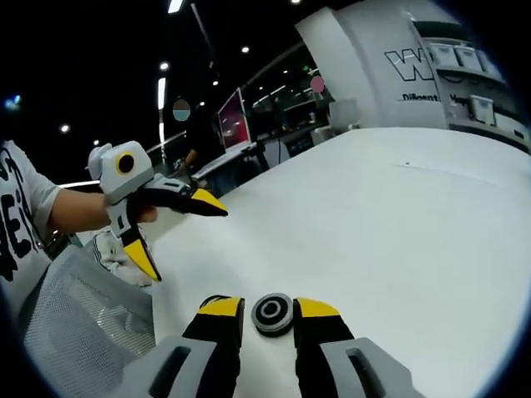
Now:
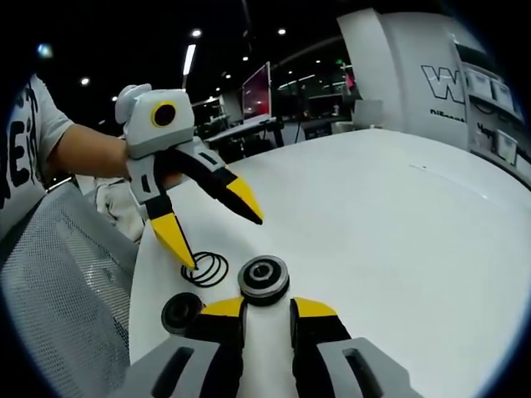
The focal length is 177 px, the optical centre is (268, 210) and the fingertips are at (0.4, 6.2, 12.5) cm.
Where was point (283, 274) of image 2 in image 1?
[290, 307]
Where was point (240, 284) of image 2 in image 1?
[253, 320]
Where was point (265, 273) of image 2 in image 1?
[274, 310]
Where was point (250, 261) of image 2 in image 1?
[260, 300]
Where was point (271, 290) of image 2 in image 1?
[281, 324]
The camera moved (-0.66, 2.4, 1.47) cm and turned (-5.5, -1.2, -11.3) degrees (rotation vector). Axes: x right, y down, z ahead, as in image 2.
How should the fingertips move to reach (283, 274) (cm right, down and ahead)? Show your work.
Match in image 1: (290, 307)
Lens distortion: too large to triangulate
Depth by eye: about 13.2 cm
Right of the camera: about 1.2 cm
Down from the camera: about 5.0 cm
Offset = (right, down, depth) - fingertips = (1.2, 5.0, 13.2) - (0.4, 6.2, 12.5) = (0.8, -1.2, 0.7) cm
Between the fingers? maybe
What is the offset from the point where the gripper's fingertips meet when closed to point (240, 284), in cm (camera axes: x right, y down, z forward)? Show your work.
Match in image 1: (253, 320)
Lens distortion: too large to triangulate
Depth by eye: about 13.3 cm
Right of the camera: about -2.2 cm
Down from the camera: about 5.9 cm
Offset = (right, down, depth) - fingertips = (-2.2, 5.9, 13.3) - (0.4, 6.2, 12.5) = (-2.6, -0.3, 0.8) cm
Between the fingers? maybe
